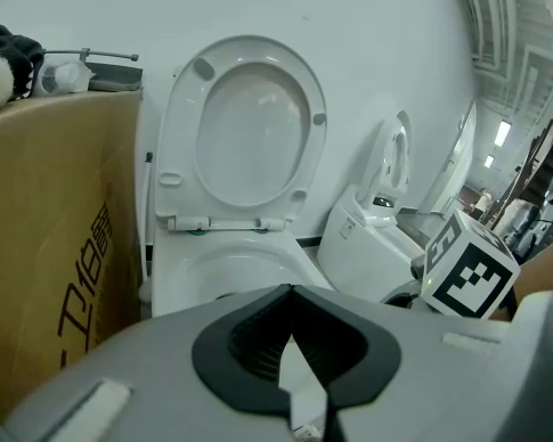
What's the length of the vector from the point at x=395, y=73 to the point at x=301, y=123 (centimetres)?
Roughly 79.4 cm
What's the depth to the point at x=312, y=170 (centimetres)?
Roughly 42.1 cm
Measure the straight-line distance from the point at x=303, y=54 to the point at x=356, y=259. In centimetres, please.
Roughly 90.3 cm
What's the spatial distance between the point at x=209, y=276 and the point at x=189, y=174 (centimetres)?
Roughly 25.8 cm
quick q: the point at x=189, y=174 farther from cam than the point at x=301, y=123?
No
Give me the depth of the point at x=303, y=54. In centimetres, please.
Roughly 41.9 cm
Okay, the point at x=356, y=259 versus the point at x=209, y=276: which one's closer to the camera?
The point at x=209, y=276
